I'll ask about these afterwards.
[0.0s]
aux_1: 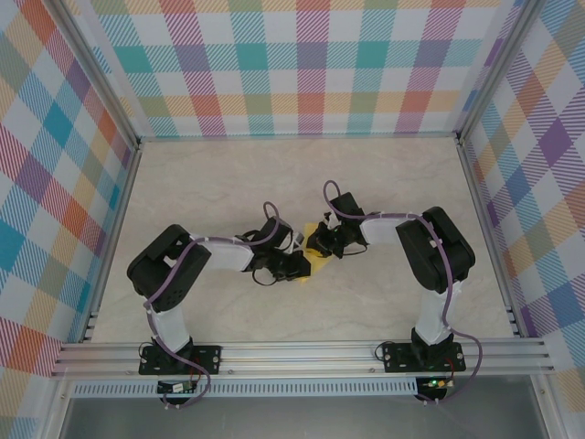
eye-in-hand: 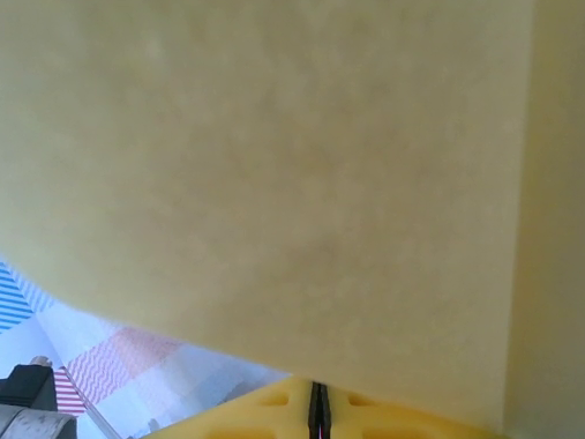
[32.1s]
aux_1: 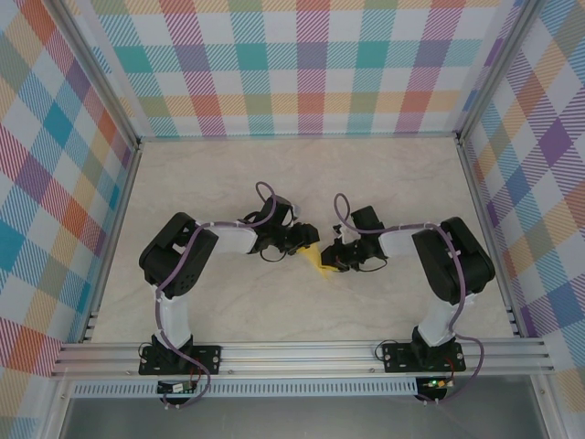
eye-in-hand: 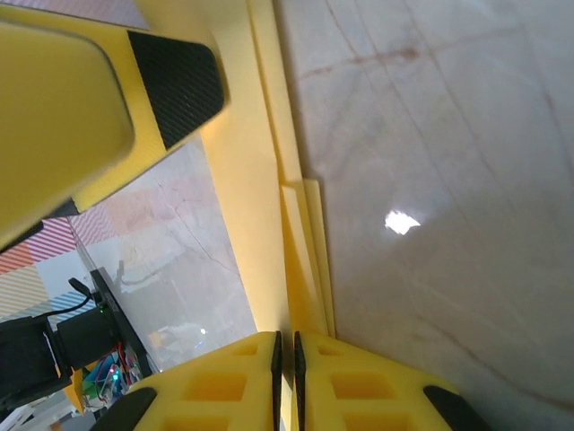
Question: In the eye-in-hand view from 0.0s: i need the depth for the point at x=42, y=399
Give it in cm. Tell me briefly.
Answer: The point at x=42, y=399 lies at roughly 10.5 centimeters from the camera.

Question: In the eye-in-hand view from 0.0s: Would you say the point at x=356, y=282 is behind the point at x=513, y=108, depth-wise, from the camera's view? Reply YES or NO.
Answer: YES

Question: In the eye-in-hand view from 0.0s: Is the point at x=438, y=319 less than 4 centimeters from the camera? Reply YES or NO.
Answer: NO

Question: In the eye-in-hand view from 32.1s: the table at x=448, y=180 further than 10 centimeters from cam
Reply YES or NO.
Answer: NO

